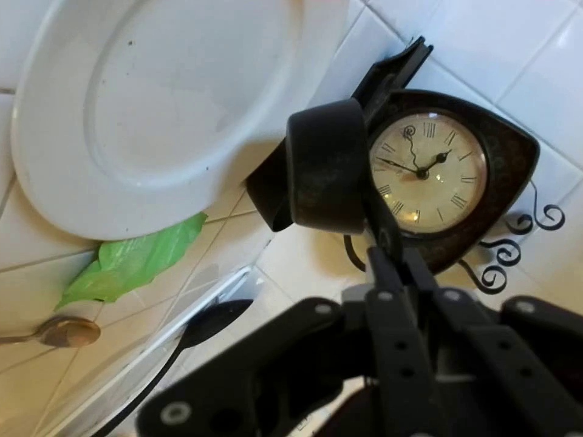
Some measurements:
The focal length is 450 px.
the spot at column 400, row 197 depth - 18 inches
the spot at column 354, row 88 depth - 18 inches
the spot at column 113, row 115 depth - 9 inches
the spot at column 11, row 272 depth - 10 inches
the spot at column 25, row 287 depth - 11 inches
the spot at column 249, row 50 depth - 11 inches
